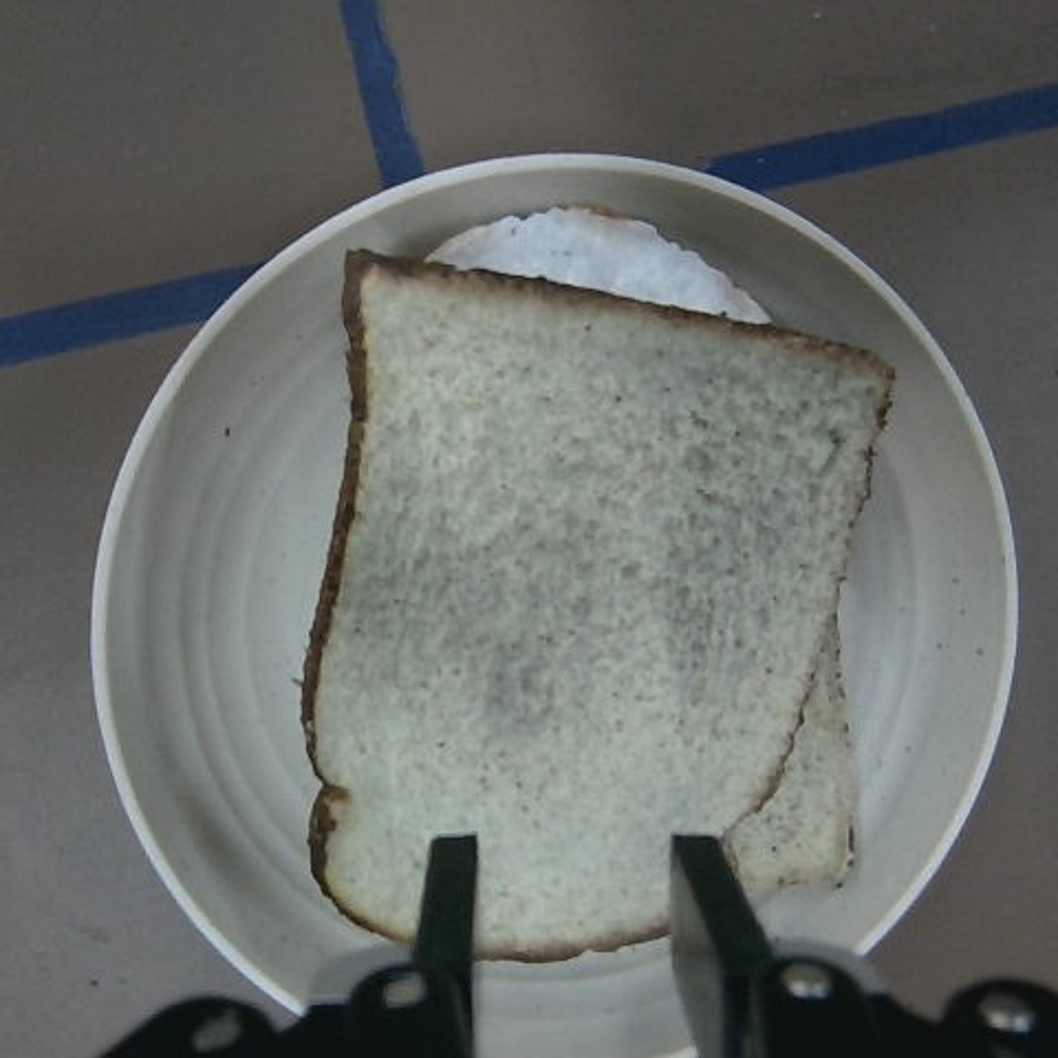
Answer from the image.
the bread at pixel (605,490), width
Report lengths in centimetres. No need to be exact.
10cm
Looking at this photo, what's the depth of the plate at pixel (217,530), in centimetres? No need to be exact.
Its depth is about 22cm.
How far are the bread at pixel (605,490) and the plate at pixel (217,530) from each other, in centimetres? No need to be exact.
Roughly 8cm in a straight line.
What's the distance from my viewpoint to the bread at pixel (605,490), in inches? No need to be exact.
Looks like 8in.
